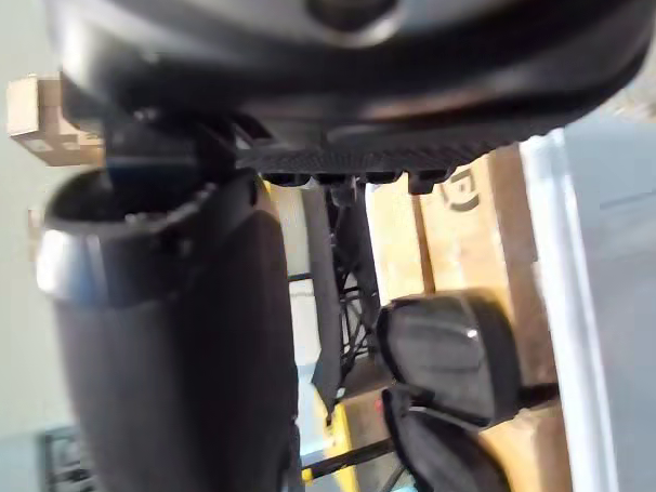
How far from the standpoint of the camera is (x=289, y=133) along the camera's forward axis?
0.057 meters

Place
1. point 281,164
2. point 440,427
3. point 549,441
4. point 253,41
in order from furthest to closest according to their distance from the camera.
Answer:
point 440,427
point 549,441
point 281,164
point 253,41

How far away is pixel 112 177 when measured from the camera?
5.1 centimetres

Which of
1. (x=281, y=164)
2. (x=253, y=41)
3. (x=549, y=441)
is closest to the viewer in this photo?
(x=253, y=41)

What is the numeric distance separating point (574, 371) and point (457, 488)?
0.222 meters

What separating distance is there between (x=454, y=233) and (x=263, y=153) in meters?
0.337

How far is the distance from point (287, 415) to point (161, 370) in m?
0.032

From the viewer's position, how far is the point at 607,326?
26.0cm

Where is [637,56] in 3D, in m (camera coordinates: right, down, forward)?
(0.048, -0.029, 0.049)

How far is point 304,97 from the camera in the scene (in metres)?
0.049

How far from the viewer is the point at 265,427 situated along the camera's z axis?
0.200 ft

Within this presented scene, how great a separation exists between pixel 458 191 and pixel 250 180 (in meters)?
0.327

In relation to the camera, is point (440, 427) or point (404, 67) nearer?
point (404, 67)

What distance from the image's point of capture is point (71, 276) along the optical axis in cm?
4.1

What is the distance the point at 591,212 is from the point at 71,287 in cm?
33.0

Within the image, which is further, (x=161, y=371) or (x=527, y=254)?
(x=527, y=254)

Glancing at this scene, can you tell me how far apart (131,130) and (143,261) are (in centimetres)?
2.2

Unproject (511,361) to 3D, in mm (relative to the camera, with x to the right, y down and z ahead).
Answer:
(171, 108, 303)

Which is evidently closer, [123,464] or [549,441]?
[123,464]

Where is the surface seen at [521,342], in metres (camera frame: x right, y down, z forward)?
(0.181, 0.090, 0.304)

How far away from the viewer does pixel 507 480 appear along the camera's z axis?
0.336m

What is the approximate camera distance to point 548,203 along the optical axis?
0.837 feet

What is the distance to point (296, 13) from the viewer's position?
41 millimetres
